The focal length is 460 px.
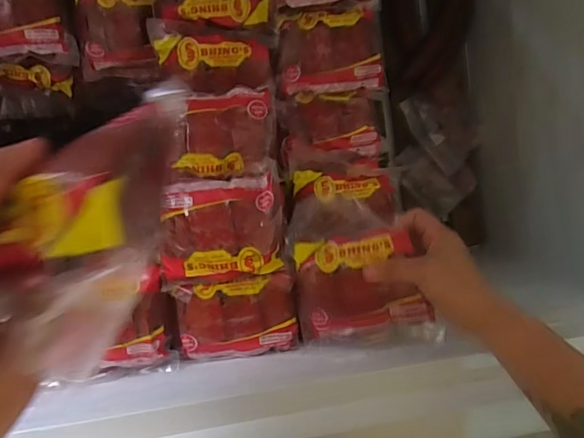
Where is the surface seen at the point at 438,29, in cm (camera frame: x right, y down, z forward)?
(24.9, -32.1, 77.8)

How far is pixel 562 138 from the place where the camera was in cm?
63.2

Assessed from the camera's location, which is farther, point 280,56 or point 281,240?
point 280,56

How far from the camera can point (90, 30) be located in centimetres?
55.2

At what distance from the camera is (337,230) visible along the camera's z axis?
0.471 metres

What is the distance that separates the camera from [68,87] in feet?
1.902

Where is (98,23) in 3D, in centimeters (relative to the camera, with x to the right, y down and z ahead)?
(-22.8, -23.1, 54.9)

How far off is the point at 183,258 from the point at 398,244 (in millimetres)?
208

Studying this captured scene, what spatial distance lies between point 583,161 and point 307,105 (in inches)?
14.74

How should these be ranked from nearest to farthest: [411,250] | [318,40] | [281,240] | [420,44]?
[411,250]
[281,240]
[318,40]
[420,44]

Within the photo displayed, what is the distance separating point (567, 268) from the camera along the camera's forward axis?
654 mm

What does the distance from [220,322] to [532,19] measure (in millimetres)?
607

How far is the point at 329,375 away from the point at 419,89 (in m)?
0.547

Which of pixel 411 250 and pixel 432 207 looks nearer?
pixel 411 250

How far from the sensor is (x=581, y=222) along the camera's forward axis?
2.038 feet

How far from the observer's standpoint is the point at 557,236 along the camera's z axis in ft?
2.198

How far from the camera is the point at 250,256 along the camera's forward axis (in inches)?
17.64

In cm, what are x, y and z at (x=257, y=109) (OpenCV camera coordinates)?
(-3.5, -11.2, 47.2)

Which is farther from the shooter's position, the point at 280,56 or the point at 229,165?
the point at 280,56

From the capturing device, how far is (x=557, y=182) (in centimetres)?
65.2

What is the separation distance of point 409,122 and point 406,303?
443 mm

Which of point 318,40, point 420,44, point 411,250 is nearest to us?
point 411,250

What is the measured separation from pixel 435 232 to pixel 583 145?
32.5 centimetres
